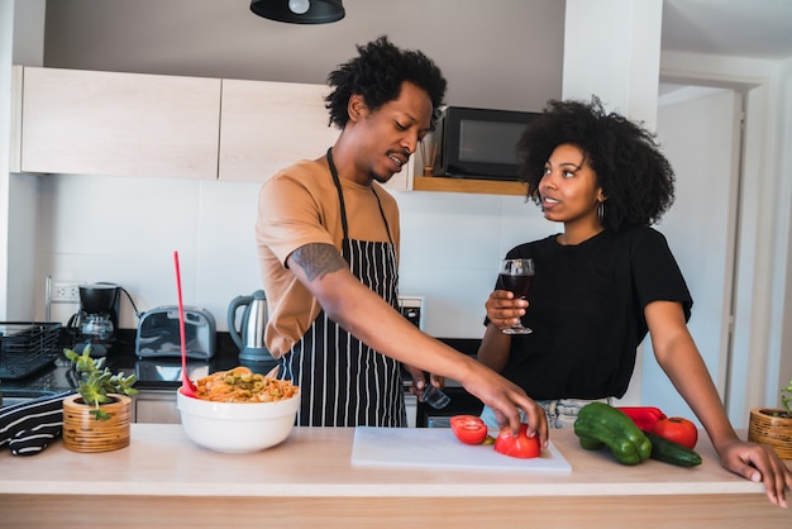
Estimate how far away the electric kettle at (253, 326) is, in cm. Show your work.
Edges: (245, 295), (253, 362)
Real span ≈ 27.2 cm
Span in pixels = sqrt((253 - 245)^2 + (362 - 295)^2) = 67 px
Focal length ≈ 750 px
Distance from the camera = focal length * real span / span in pixels = 750 * 27.2 / 67 = 304.5 cm
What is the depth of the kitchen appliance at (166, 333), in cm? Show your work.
Edges: (136, 330), (216, 332)
Real span ≈ 32.6 cm
Span in pixels = sqrt((216 - 136)^2 + (332 - 330)^2) = 80 px
Distance from the camera = focal length * real span / span in pixels = 750 * 32.6 / 80 = 305.6 cm
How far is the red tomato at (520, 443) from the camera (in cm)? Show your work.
Edges: (493, 445), (540, 445)
Real span ≈ 8.8 cm
Span in pixels = 540 - 493 = 47 px
Distance from the camera = focal length * real span / span in pixels = 750 * 8.8 / 47 = 140.4 cm
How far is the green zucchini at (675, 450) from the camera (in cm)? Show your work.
Edges: (648, 439), (701, 460)
Real span ≈ 10.9 cm
Span in pixels = sqrt((701 - 648)^2 + (460 - 439)^2) = 57 px
Distance from the camera = focal length * real span / span in pixels = 750 * 10.9 / 57 = 143.4 cm
